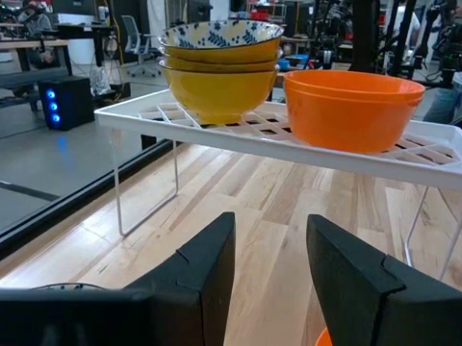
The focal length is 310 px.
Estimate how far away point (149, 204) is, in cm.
44.6
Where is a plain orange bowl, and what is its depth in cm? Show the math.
Location: (339, 124)
Edges: (287, 114), (404, 127)
Size in the image = sqrt((404 - 287)^2 + (127 - 114)^2) = 118 px
Real size ≈ 9.8 cm
Distance = focal length * real size / size in the image = 310 * 9.8 / 118 = 25.7 cm
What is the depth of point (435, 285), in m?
0.061
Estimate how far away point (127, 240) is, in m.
0.371
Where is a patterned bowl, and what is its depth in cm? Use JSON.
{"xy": [244, 35], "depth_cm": 31.3}
